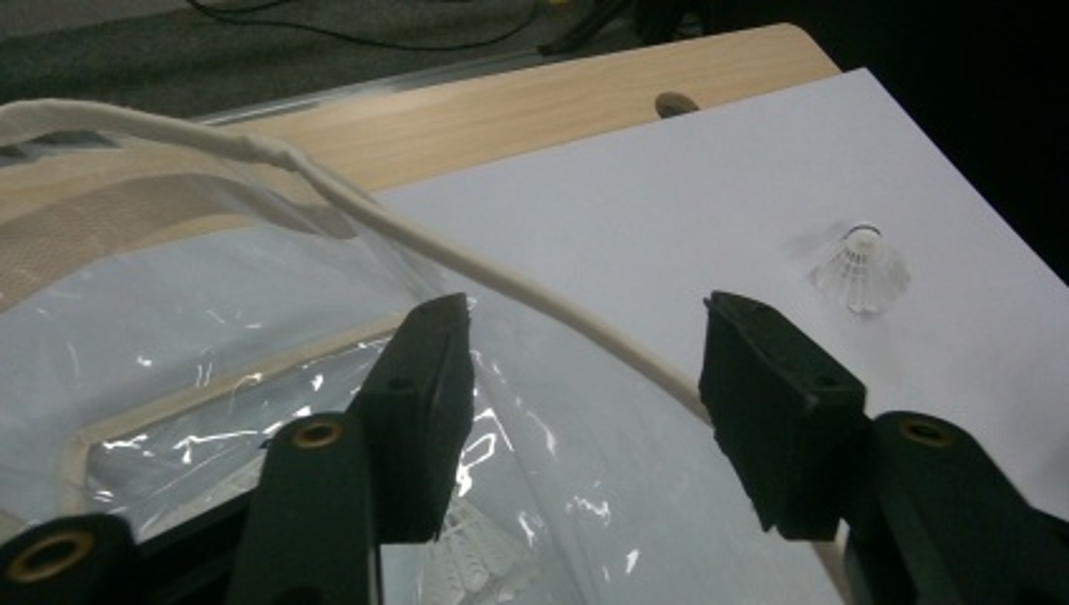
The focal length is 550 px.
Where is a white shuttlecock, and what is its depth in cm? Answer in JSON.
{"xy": [863, 278], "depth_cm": 44.5}
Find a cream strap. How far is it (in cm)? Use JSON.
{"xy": [31, 119], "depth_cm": 16.2}
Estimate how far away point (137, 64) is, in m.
1.16
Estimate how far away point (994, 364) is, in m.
0.45
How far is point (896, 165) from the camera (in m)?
0.53
